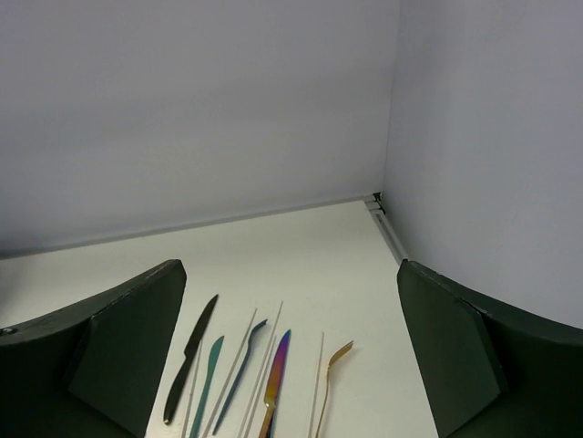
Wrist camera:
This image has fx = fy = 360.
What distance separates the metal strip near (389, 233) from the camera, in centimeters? Maybe 73.4 cm.
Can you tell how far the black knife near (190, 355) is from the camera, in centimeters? The camera is 54.5 cm from the black knife near (190, 355).
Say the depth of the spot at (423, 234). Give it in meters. 0.644 m or so.
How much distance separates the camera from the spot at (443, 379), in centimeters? It's roughly 10.4 cm from the lens.
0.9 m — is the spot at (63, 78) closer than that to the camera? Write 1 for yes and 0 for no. 1
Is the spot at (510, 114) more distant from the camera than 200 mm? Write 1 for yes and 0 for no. 1
